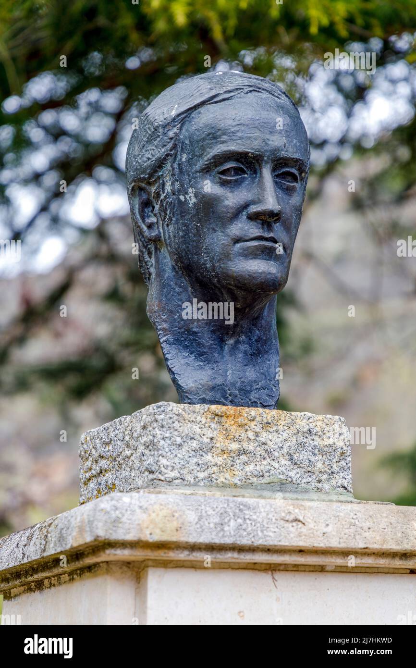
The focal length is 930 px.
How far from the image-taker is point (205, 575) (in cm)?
282

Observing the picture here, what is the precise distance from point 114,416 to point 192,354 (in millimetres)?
3672

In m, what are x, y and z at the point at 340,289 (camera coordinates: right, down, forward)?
(1.06, -0.36, 7.42)

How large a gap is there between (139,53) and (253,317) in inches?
123

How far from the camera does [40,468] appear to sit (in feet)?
55.5

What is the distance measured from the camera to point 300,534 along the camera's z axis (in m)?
2.83

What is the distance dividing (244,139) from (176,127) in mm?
277

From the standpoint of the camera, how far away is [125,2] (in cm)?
546

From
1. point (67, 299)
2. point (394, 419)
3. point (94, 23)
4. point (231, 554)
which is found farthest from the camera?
point (394, 419)

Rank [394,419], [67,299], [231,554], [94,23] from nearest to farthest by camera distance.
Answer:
[231,554] → [94,23] → [67,299] → [394,419]

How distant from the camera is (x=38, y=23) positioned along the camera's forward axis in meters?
5.76

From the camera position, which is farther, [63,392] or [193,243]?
[63,392]

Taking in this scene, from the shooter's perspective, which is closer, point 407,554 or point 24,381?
point 407,554

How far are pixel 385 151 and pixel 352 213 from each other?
1.98 ft

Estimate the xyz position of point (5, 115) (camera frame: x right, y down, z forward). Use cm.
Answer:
(-130, -140, 594)

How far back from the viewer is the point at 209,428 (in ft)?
9.83

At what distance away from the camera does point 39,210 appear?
6.58 meters

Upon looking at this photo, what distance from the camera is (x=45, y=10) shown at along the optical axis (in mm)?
5449

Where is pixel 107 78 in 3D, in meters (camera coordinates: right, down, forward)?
(-0.66, -1.68, 6.07)

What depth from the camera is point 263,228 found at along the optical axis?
319 centimetres

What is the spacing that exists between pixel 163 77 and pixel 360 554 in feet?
12.5

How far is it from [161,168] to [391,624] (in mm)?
1752
